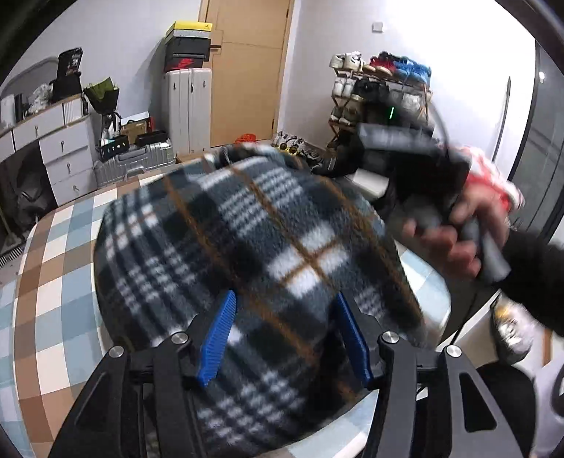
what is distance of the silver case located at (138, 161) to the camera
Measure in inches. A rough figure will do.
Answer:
It's roughly 36 in from the lens.
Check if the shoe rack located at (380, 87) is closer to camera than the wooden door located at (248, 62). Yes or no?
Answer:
Yes.
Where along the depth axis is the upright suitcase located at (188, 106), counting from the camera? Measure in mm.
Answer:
About 1108 mm.
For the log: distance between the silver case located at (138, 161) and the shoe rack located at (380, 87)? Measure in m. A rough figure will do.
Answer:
Straight line: 1.35 m.
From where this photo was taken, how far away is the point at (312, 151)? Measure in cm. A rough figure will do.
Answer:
It's 175 cm away.
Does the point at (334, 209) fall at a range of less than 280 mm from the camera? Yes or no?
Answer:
Yes.
